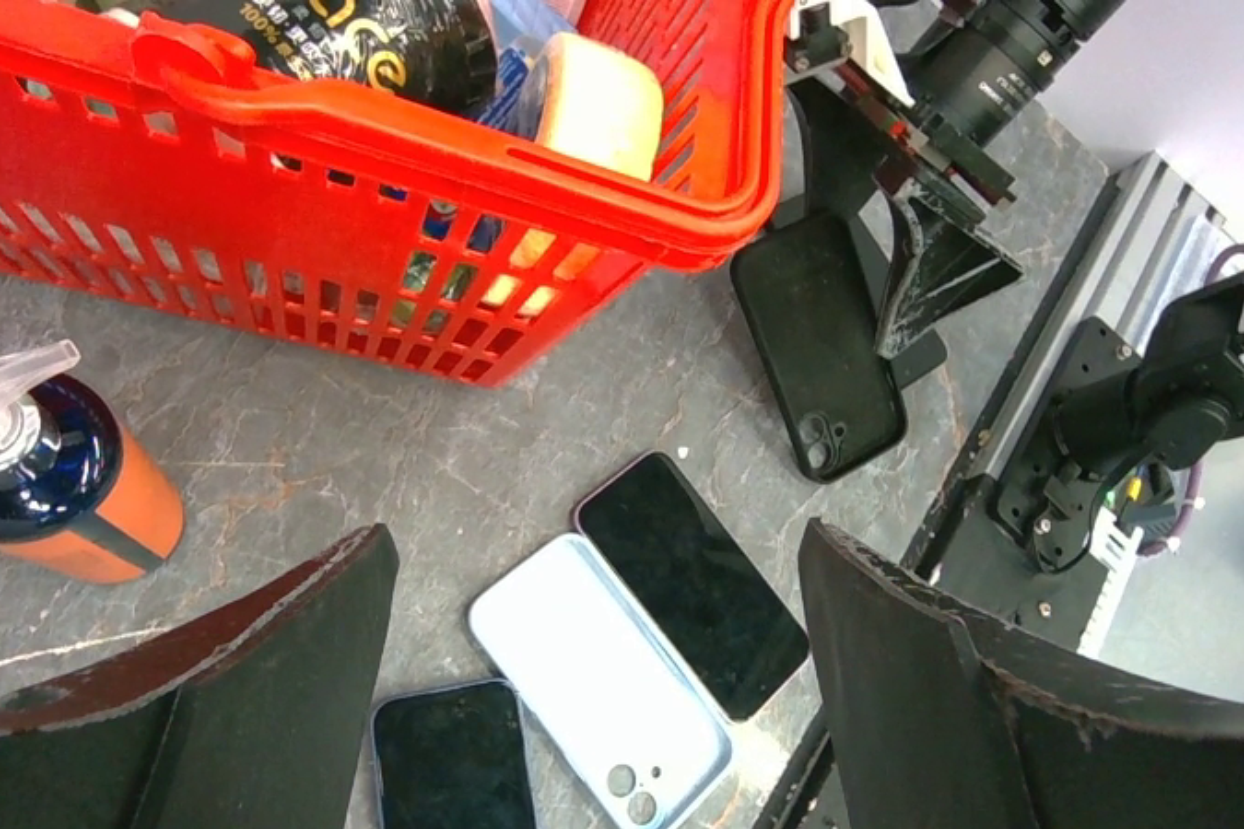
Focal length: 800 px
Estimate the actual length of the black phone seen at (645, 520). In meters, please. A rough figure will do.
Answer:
0.15 m
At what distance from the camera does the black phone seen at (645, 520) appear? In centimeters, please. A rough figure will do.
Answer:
44 cm
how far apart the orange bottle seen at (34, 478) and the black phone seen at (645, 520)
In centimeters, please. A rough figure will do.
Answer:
28 cm
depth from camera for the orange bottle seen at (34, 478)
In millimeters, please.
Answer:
232 mm
